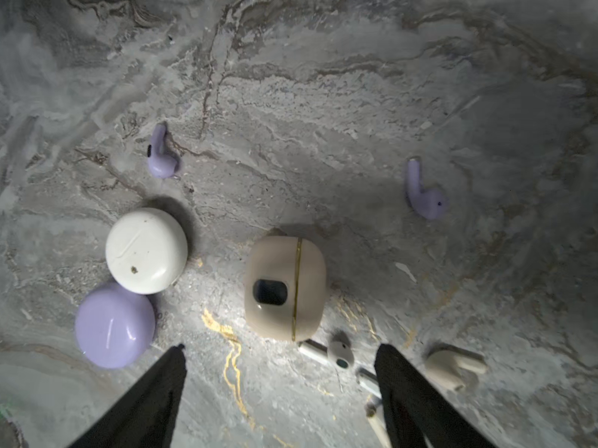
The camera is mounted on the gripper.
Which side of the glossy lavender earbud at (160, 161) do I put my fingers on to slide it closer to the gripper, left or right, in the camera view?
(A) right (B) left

(B)

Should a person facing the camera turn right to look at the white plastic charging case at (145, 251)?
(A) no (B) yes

(B)

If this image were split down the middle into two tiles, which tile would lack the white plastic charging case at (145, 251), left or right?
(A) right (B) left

(A)

